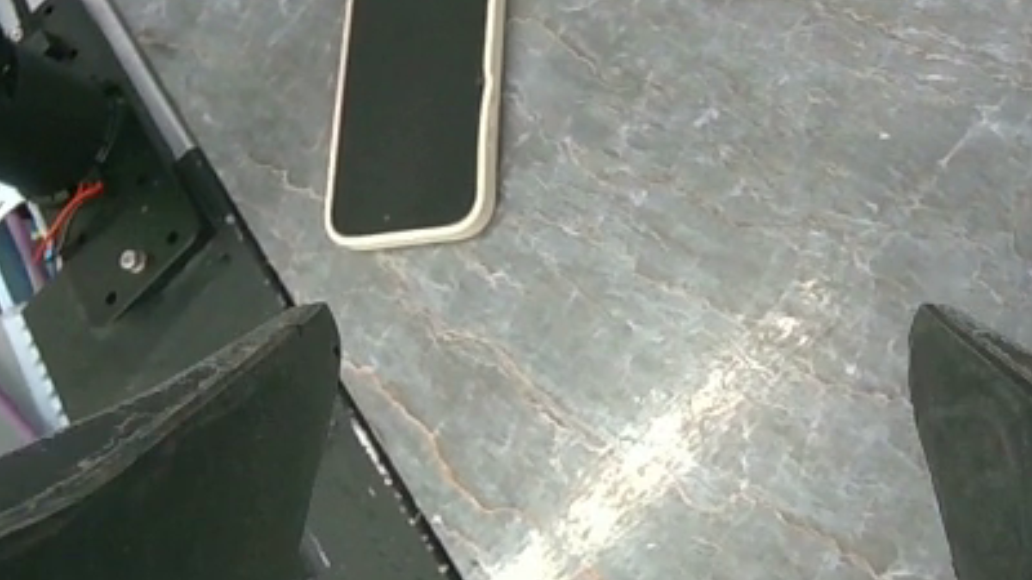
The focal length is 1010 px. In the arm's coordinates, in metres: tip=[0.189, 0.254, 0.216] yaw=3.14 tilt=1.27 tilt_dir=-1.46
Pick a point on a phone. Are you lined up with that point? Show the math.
Phone: at (419, 86)
Where the gripper would land if it went straight down: (853, 471)
Offset right in the picture ≈ -0.163 m
Offset up in the picture ≈ 0.164 m
Picture right, in the arm's axes = (cos(yaw), sin(yaw)) = (cos(3.14), sin(3.14)) = (-1.000, 0.002)
Picture up, in the arm's axes = (-sin(yaw), cos(yaw)) = (-0.002, -1.000)
Move = offset right * picture right + offset up * picture up = -0.163 * (-1.000, 0.002) + 0.164 * (-0.002, -1.000) = (0.163, -0.164) m
New position = tip + move = (0.189, 0.254) + (0.163, -0.164) = (0.352, 0.090) m
Distance to move = sqrt(0.163^2 + (-0.164)^2) = 0.231 m
Lined up (within 0.02 m)? 0.231 >= 0.02, so no
